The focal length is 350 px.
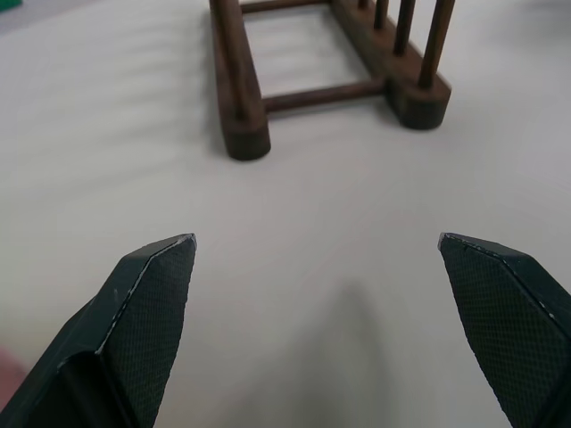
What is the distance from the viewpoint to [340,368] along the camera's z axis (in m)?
0.111

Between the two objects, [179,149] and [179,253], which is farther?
[179,149]

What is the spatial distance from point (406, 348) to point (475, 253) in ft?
0.144

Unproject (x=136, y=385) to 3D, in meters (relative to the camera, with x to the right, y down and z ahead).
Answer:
(-0.028, 0.031, 0.064)

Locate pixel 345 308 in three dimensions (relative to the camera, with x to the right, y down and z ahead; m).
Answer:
(0.021, 0.033, 0.124)

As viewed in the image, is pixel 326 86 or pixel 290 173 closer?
pixel 290 173

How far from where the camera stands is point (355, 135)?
0.188m

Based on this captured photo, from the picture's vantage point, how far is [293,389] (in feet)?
0.354

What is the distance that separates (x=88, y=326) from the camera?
59mm

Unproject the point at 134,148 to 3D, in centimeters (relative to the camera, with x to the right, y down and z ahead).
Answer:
(-8.5, -3.8, 19.6)

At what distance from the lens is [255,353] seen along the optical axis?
0.114m

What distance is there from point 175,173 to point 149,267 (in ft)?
0.377

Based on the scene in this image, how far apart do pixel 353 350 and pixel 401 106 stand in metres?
0.135

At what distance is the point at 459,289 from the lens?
0.303 feet

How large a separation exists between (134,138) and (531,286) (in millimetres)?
200

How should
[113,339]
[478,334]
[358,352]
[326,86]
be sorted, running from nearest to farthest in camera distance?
[113,339], [478,334], [358,352], [326,86]

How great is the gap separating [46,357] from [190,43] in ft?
0.935

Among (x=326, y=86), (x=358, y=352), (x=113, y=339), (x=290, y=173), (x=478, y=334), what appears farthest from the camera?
(x=326, y=86)

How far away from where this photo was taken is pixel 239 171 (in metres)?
0.176

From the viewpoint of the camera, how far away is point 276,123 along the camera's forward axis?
0.200 meters

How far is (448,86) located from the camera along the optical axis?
18.6 centimetres

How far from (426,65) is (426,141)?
41 millimetres

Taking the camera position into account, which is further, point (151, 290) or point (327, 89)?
point (327, 89)
